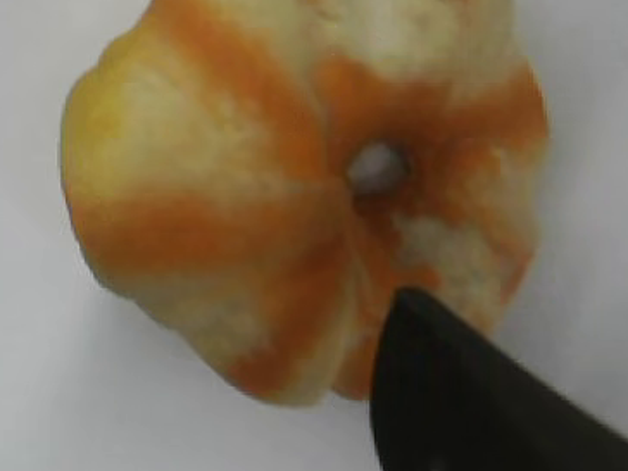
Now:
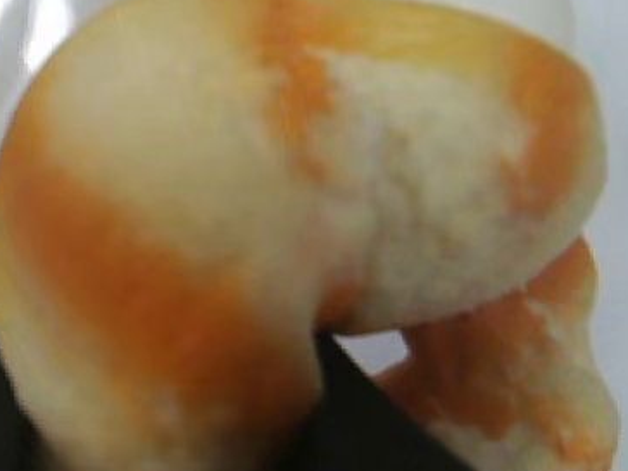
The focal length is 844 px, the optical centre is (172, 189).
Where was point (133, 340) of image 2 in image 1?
moved
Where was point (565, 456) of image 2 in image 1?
moved
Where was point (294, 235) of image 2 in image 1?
moved
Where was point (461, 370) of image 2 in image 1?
moved
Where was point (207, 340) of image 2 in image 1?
moved
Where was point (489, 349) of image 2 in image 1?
moved
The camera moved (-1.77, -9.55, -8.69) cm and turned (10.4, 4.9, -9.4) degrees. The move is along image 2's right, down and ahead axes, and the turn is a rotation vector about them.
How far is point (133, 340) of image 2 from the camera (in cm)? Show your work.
Same point in image 1: it moved, so can't triangulate
Estimated depth ≈ 8.0 cm
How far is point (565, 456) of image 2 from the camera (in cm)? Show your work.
Same point in image 1: it moved, so can't triangulate
Estimated depth ≈ 11.4 cm
